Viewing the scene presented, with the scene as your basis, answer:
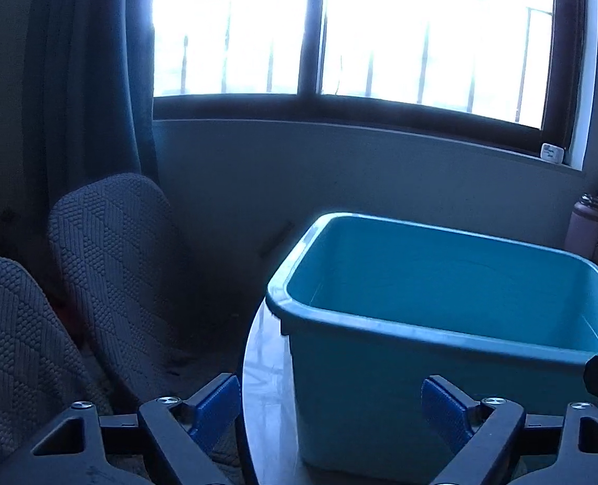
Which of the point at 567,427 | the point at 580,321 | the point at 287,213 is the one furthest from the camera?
the point at 287,213

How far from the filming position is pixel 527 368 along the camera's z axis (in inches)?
7.68

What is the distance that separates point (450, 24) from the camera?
2.978 ft

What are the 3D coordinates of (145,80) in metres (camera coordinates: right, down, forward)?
(-0.407, -0.433, 0.923)

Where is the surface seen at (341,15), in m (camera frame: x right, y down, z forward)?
(0.101, -0.632, 0.958)

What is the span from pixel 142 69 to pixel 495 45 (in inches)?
37.10

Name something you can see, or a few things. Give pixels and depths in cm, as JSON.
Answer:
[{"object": "teal plastic tub", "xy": [443, 360], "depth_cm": 21.6}]

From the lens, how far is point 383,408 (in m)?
0.249

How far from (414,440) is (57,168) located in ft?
3.416

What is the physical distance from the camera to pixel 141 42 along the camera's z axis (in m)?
0.874

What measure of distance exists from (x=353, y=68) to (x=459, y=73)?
0.292 metres

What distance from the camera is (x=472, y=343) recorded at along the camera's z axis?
0.205 meters

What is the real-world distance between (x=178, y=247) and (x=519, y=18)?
1.110 meters

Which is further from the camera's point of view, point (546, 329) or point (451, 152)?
point (451, 152)

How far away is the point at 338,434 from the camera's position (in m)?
0.275

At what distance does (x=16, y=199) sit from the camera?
43.76 inches

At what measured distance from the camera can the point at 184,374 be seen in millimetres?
839

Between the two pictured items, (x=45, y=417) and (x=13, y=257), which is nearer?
(x=45, y=417)
